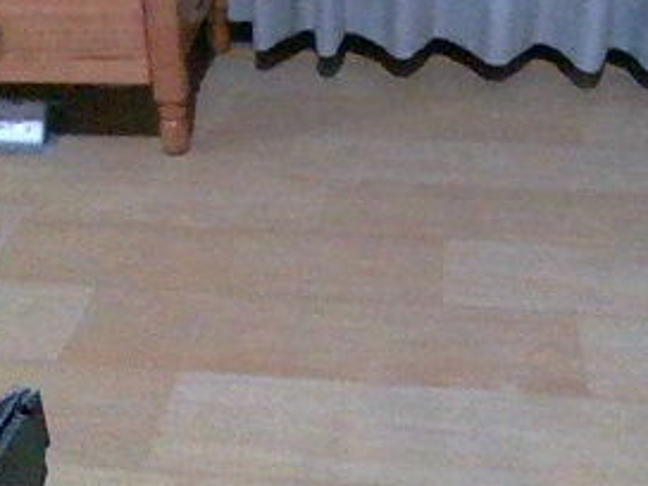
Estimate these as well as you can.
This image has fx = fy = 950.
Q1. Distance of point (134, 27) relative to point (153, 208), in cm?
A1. It comes to 22.4 cm.

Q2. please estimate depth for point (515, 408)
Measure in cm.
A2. Roughly 89.6 cm from the viewpoint.

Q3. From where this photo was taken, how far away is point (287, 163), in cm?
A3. 127.6 cm, roughly.

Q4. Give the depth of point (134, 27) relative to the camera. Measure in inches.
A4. About 45.8 in from the camera.

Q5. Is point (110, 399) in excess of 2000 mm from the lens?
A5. no

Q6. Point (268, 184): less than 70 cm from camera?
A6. no

